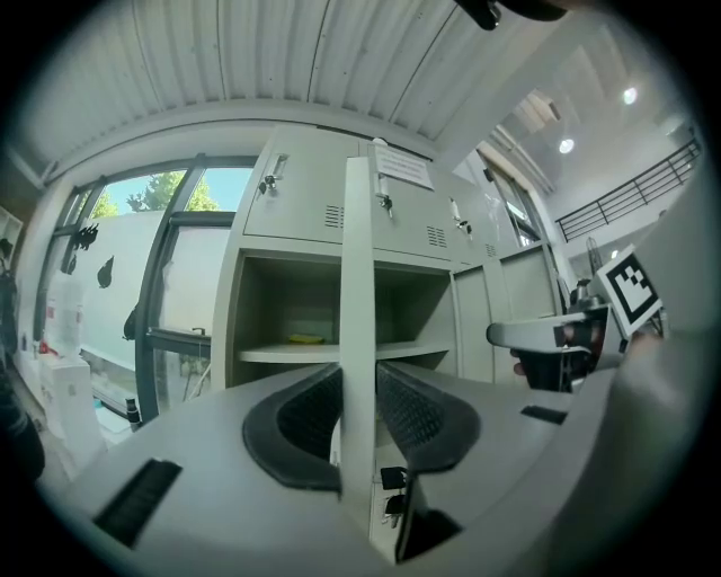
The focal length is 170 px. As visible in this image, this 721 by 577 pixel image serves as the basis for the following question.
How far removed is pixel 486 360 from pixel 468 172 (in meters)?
2.21

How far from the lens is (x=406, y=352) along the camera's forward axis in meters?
0.40

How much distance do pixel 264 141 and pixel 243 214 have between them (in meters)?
1.31

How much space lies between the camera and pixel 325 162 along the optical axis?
1.378ft

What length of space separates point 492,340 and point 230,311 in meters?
0.41

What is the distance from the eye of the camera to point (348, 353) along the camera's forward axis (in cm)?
10.2

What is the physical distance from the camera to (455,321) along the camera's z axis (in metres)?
0.42

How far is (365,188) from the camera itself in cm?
12.1

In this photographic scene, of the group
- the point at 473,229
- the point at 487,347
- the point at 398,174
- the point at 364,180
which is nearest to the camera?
the point at 364,180

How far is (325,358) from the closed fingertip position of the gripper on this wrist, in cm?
22.9

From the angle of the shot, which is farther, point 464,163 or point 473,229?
point 464,163

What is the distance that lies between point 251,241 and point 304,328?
0.40m

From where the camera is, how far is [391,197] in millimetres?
456

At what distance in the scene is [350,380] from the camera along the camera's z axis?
3.88 inches

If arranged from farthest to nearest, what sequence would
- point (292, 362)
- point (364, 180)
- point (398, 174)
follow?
point (398, 174)
point (292, 362)
point (364, 180)

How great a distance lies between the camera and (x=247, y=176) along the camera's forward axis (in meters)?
1.13

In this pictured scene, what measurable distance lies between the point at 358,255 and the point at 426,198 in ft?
1.71

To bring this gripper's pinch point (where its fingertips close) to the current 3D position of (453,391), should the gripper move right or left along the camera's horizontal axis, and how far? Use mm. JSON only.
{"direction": "right", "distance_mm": 31}

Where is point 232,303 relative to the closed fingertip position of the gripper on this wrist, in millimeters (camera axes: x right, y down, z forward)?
(-253, -16, 175)

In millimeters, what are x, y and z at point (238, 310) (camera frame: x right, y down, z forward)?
(-250, 54, 307)

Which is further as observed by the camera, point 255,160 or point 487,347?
point 255,160

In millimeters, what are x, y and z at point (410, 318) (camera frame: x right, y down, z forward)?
(208, 137, 664)

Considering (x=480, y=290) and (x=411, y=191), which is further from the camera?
(x=411, y=191)

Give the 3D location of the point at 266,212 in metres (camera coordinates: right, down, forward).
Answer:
(-0.208, -0.162, 0.338)

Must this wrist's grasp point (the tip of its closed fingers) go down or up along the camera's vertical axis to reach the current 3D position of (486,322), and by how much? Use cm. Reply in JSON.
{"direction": "down", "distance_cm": 4.0}

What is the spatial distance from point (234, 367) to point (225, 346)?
6.2 cm

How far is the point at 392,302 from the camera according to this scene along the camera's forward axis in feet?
2.66
